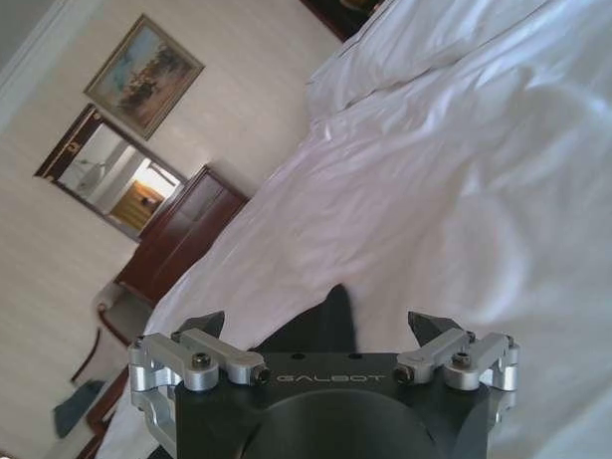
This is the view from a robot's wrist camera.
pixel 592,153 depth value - 25.5 cm
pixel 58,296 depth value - 330.1 cm
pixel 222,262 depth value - 107.8 cm
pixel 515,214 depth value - 28.1 cm
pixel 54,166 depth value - 307.1 cm
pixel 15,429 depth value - 342.1 cm
